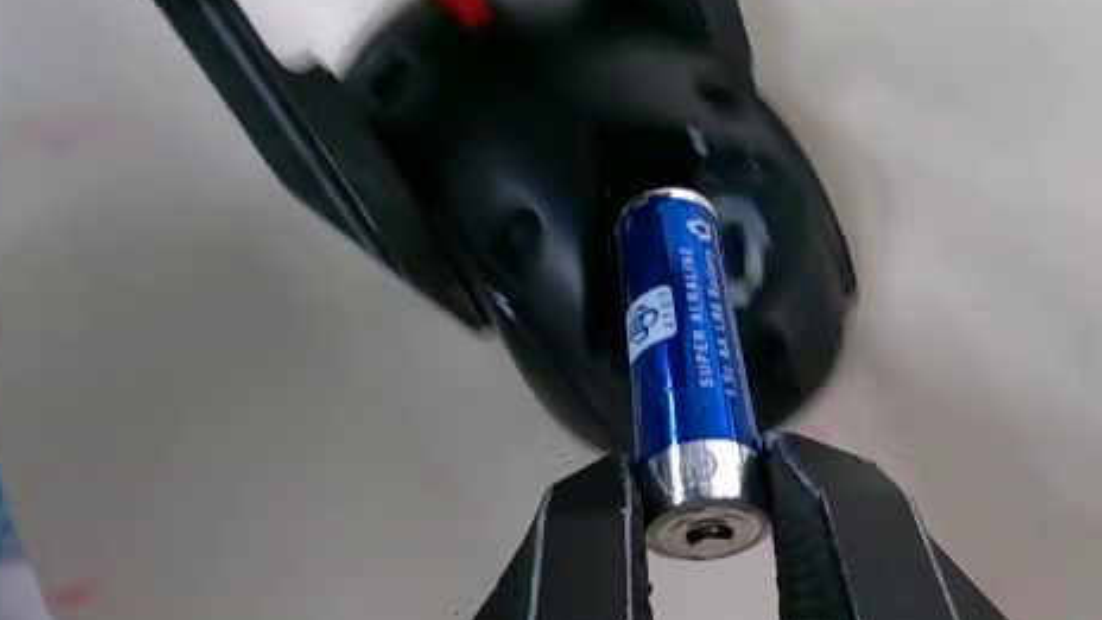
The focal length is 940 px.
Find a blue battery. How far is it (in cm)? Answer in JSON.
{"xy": [682, 367], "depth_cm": 10.8}
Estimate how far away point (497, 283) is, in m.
0.145
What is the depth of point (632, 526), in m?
0.082
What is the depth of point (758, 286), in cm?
14.1
